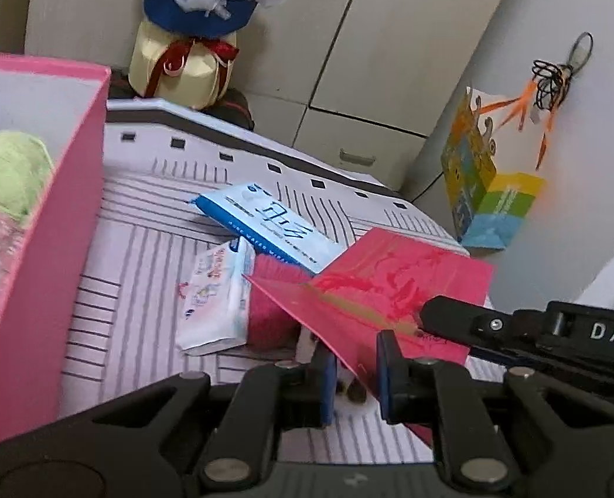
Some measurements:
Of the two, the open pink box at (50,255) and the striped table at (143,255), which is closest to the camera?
Pretty sure it's the open pink box.
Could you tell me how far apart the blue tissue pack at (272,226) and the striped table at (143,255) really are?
I'd say 3.9 inches.
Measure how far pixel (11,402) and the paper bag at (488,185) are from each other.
Just about 27.5 inches.
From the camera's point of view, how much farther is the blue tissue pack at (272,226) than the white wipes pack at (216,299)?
It's 2.5 inches farther away.
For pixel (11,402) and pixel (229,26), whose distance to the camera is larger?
It would be pixel (229,26).
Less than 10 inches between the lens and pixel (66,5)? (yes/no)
No
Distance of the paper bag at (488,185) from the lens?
26.4 inches, roughly.
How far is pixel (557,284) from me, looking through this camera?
25.3 inches, roughly.
